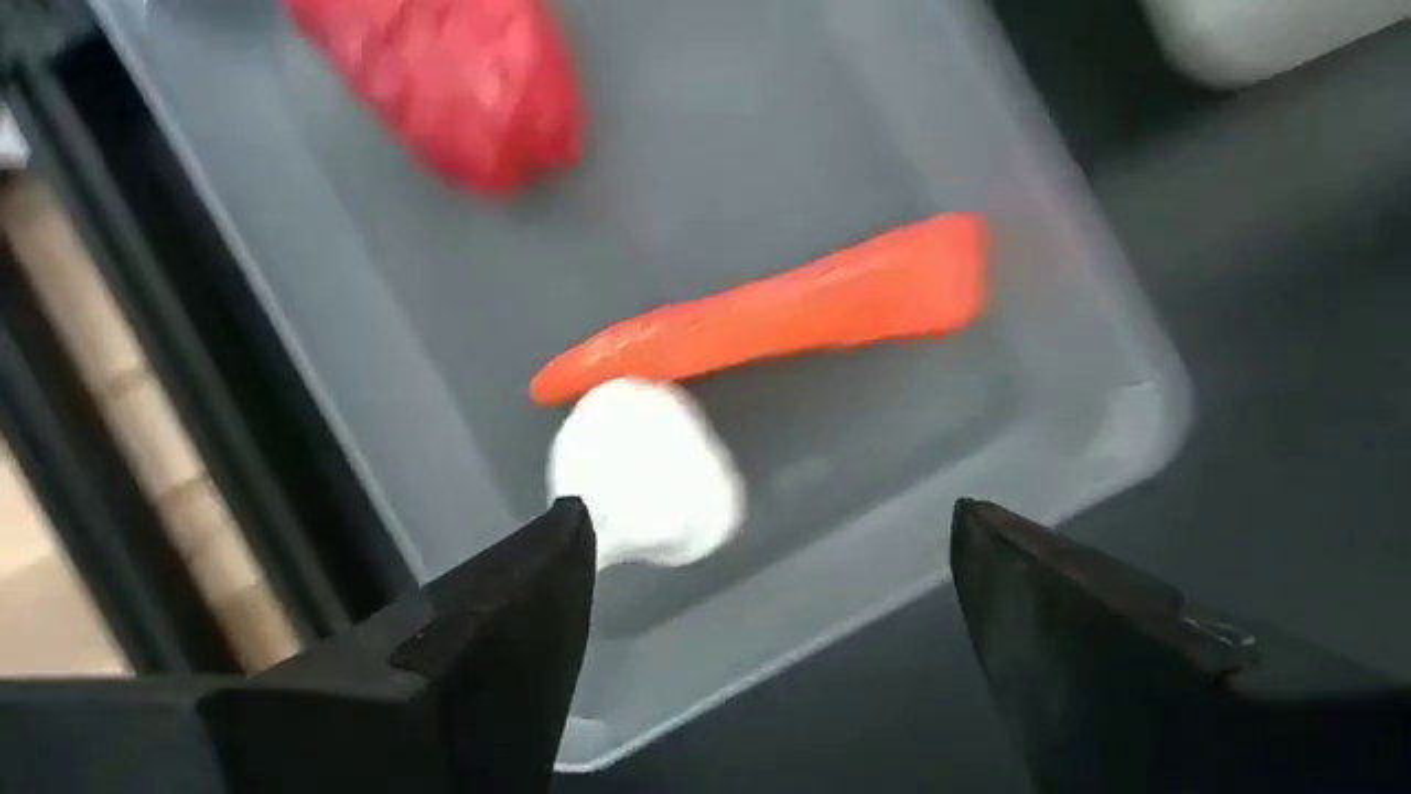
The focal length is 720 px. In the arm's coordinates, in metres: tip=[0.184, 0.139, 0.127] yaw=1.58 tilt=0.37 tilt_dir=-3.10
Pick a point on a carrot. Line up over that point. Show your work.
Carrot: at (894, 287)
Spot straight below the gripper: (748, 469)
Gap right in the picture ≈ 0.042 m
Gap up in the picture ≈ 0.055 m
Picture right, in the arm's axes = (cos(yaw), sin(yaw)) = (cos(1.58), sin(1.58)) = (-0.009, 1.000)
Picture up, in the arm's axes = (-sin(yaw), cos(yaw)) = (-1.000, -0.009)
Move = gap right × picture right + gap up × picture up = 0.042 × (-0.009, 1.000) + 0.055 × (-1.000, -0.009) = (-0.055, 0.042) m
Goal = tip + move = (0.184, 0.139) + (-0.055, 0.042) = (0.129, 0.181) m
Length of the move = √((-0.055)² + 0.042²) = 0.069 m
Already lined up (within 0.02 m)? 0.069 ≥ 0.02, so no
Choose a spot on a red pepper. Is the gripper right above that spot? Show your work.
Red pepper: at (457, 67)
Spot straight below the gripper: (748, 469)
Gap right in the picture ≈ -0.079 m
Gap up in the picture ≈ 0.111 m
Picture right, in the arm's axes = (cos(yaw), sin(yaw)) = (cos(1.58), sin(1.58)) = (-0.009, 1.000)
Picture up, in the arm's axes = (-sin(yaw), cos(yaw)) = (-1.000, -0.009)
Move = gap right × picture right + gap up × picture up = -0.079 × (-0.009, 1.000) + 0.111 × (-1.000, -0.009) = (-0.110, -0.080) m
Goal = tip + move = (0.184, 0.139) + (-0.110, -0.080) = (0.074, 0.059) m
Length of the move = √((-0.110)² + (-0.080)²) = 0.136 m
Lined up (within 0.02 m)? 0.136 ≥ 0.02, so no
